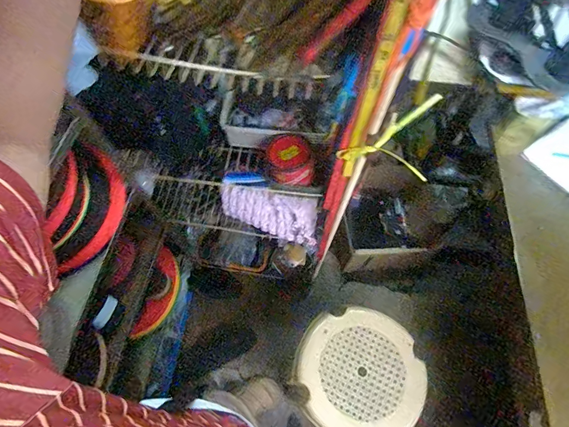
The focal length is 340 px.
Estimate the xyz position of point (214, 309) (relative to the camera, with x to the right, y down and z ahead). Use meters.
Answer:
(-0.246, 0.333, 1.184)

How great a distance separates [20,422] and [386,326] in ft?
2.74

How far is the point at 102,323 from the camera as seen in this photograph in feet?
2.46

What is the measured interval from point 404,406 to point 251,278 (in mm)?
620

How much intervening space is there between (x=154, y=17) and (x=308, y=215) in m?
0.56

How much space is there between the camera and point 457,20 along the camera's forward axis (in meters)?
1.04

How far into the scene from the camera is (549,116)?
79.5 cm

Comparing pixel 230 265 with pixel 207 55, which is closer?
pixel 207 55

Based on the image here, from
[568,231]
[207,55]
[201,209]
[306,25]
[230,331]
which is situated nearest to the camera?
[306,25]

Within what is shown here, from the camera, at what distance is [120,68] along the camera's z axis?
0.50 meters

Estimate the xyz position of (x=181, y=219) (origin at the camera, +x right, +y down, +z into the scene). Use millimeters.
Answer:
(-328, 19, 1078)

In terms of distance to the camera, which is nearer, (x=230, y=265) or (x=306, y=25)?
(x=306, y=25)

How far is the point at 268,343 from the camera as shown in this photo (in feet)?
4.05

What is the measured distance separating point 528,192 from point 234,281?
894mm

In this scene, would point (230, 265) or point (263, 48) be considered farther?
point (230, 265)

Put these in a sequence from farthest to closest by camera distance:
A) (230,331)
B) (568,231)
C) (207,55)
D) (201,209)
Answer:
(230,331), (201,209), (568,231), (207,55)

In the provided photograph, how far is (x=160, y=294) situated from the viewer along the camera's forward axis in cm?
92.7

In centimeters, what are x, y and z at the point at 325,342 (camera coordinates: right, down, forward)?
(10.4, 32.8, 87.6)

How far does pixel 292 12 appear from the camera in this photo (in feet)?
1.61

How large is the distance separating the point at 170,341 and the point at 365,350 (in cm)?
61.5

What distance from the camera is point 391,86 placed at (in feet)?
1.60

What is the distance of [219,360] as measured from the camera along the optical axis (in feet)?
3.86

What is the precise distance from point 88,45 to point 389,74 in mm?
406
